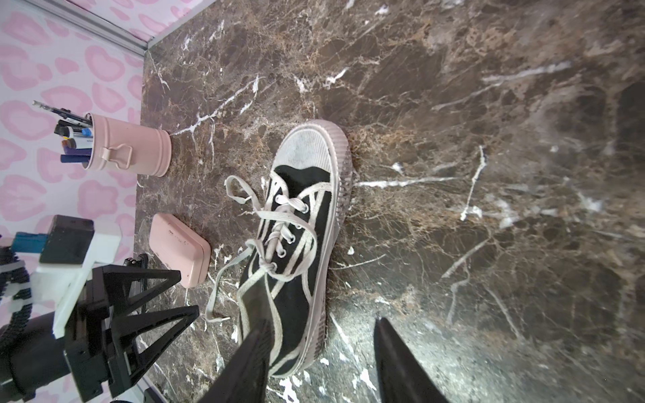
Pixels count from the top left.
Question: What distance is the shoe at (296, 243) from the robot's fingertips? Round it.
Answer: 12 centimeters.

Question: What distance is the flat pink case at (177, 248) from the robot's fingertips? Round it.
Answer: 37 centimeters.

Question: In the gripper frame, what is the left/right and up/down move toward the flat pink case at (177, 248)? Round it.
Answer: 23 centimeters to the left and 14 centimeters down.

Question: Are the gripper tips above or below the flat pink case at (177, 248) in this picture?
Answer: Below.

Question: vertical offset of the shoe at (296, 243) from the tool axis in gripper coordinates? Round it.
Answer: 4 centimeters down.

